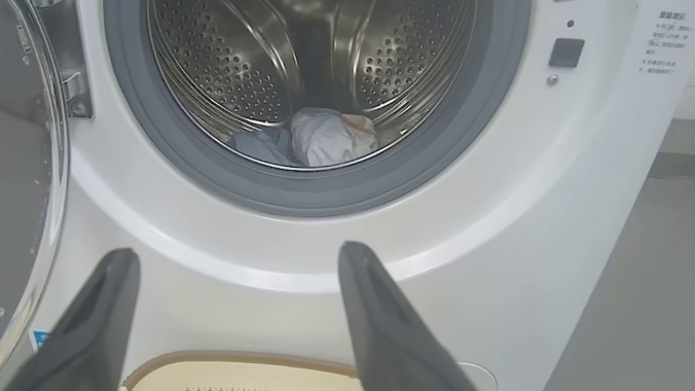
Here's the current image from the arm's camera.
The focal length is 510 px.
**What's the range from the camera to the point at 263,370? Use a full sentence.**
The point at 263,370 has a depth from the camera of 51.0 centimeters.

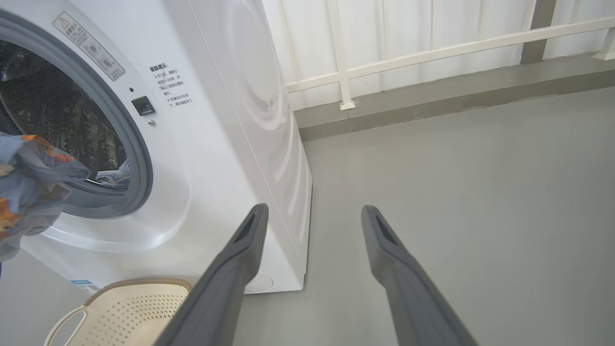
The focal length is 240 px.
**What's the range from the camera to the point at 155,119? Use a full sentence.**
The point at 155,119 has a depth from the camera of 29.2 centimeters.

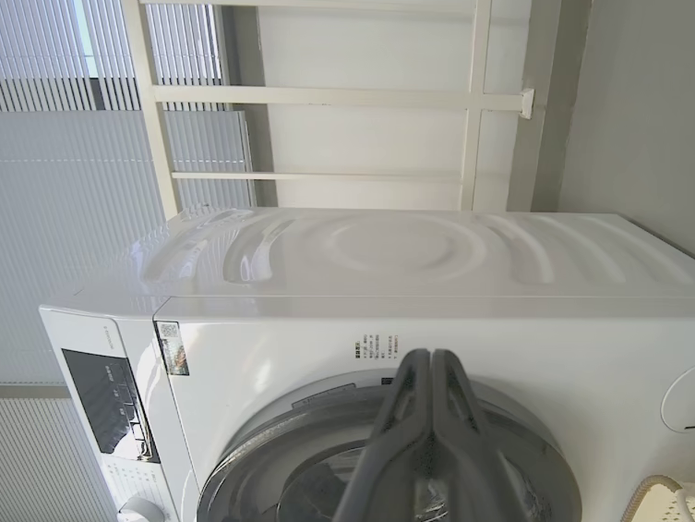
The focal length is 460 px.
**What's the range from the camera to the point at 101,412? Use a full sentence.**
The point at 101,412 has a depth from the camera of 54.3 centimeters.

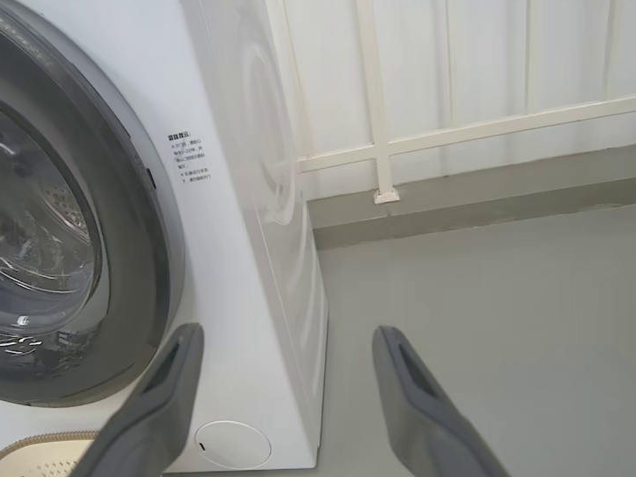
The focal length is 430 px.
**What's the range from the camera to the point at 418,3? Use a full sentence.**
The point at 418,3 has a depth from the camera of 106.8 centimeters.

